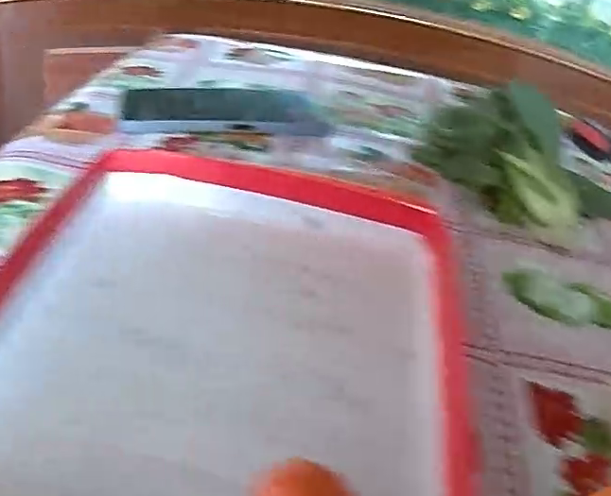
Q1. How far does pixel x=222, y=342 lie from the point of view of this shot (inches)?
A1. 9.8

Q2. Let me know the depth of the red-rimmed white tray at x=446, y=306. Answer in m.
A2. 0.257

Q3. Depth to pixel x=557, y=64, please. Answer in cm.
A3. 121.0

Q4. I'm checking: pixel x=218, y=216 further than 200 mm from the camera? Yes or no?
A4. yes

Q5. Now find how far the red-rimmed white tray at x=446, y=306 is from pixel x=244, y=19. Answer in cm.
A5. 109.7

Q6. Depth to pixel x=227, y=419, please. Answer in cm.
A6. 21.4

